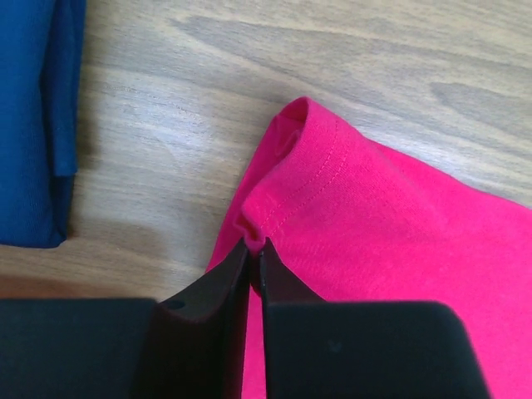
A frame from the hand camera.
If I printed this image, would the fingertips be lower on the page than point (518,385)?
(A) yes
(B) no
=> (B)
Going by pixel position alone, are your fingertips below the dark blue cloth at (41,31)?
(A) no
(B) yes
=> (B)
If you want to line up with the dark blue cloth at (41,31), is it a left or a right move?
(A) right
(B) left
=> (B)
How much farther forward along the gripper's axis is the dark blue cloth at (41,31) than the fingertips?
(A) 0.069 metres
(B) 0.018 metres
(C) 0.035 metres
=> (C)
